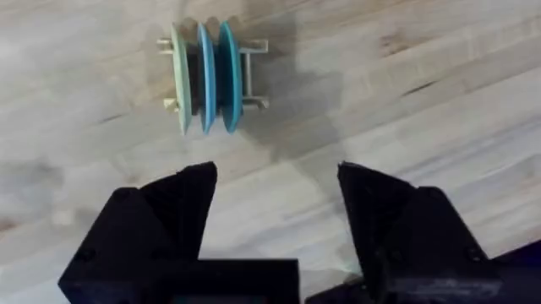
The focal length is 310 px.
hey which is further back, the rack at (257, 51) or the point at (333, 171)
point at (333, 171)

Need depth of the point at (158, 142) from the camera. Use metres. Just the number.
0.399

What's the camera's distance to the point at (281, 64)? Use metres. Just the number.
0.391

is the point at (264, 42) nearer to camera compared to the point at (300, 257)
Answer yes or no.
Yes.

